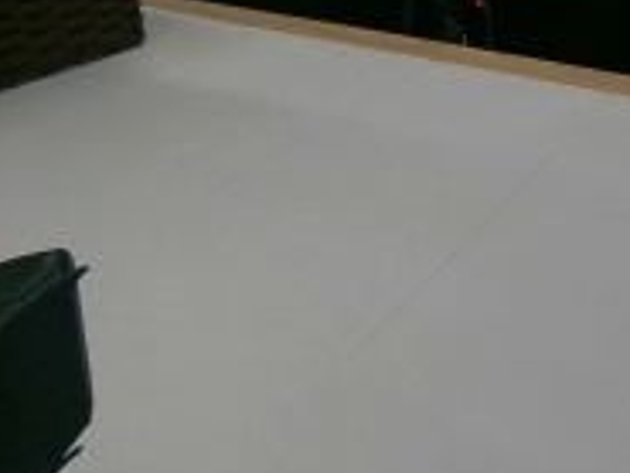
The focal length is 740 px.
From the lens, pixel (90, 113) is about 434 mm away.
Pixel (246, 393) lies at a distance from pixel (410, 236) of about 107 mm.
The range from the camera to pixel (366, 151) is 375 mm.
The depth of pixel (318, 457) is 201 mm.
As far as I can tell, pixel (410, 236) is 302 mm from the camera.
Pixel (502, 39) is at a depth of 1904 mm.
Of pixel (114, 280) and pixel (246, 393), the more distant from the viewpoint is pixel (114, 280).
A string stretched from pixel (366, 151) to pixel (90, 113) would measure 165 mm.
